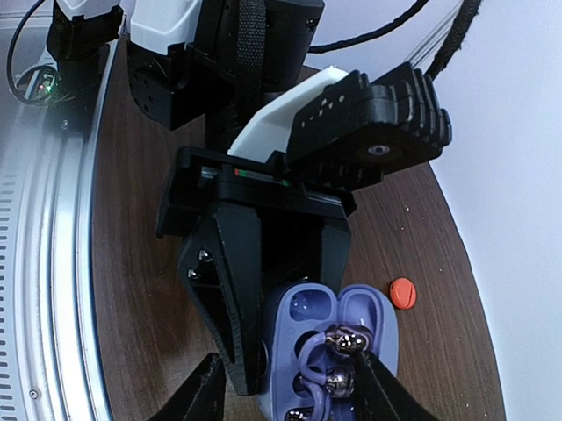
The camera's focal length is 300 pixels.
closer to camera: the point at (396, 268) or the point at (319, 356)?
It's the point at (319, 356).

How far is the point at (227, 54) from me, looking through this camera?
Roughly 15.5 centimetres from the viewpoint.

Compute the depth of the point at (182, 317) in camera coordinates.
The point at (182, 317) sits about 28.7 centimetres away.

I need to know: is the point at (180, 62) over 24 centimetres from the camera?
no

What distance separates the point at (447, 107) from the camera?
It's roughly 65.6 centimetres from the lens.

